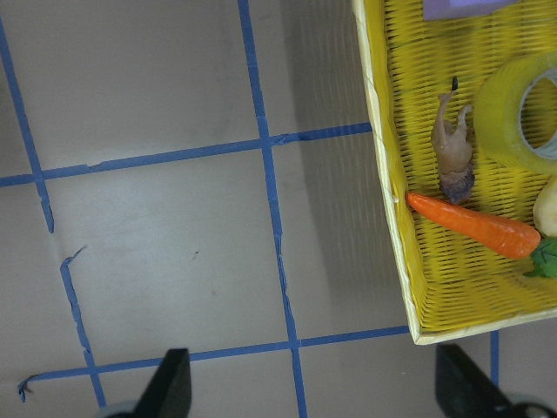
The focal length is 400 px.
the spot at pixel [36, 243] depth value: 0.444m.
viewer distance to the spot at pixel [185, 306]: 0.462m.
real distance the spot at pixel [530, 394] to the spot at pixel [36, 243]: 0.607m.
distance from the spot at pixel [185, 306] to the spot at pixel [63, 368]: 0.173m.
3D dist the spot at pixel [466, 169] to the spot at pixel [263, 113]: 0.206m.
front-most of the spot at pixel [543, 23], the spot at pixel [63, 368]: The spot at pixel [543, 23].
